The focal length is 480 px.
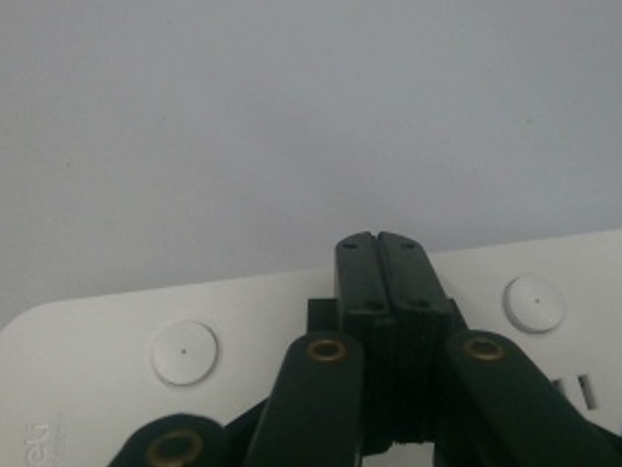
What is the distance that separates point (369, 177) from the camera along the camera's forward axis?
0.161 m

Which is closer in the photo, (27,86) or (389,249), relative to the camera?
(389,249)

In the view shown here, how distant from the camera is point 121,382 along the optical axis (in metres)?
0.104

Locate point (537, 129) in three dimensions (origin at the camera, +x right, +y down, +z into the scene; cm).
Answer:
(8.3, -3.8, 17.0)

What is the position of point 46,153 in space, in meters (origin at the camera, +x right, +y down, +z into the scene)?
(-0.089, -0.027, 0.162)

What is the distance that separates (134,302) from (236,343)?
1.03 inches

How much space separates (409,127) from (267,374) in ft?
0.343

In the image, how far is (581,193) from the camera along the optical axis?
0.527 ft

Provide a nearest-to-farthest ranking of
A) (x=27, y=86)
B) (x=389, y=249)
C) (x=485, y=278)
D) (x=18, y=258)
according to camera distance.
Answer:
(x=389, y=249) → (x=485, y=278) → (x=18, y=258) → (x=27, y=86)

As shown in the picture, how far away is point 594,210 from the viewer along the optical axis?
15.8 cm

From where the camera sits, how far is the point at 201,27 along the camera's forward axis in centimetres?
18.5

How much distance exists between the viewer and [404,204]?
0.157 m

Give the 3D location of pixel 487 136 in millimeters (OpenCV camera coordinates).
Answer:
(63, -35, 169)

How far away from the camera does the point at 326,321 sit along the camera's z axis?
0.284 feet

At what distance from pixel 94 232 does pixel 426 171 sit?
0.111 metres

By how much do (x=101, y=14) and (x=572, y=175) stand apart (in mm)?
186

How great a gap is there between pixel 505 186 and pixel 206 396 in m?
0.118

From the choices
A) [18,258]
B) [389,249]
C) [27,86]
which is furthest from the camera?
[27,86]

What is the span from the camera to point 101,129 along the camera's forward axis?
16.6cm

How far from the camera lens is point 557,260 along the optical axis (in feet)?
0.386

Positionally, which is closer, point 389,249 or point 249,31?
point 389,249

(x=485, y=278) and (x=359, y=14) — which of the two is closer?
(x=485, y=278)

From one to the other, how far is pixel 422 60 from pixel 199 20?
0.087m
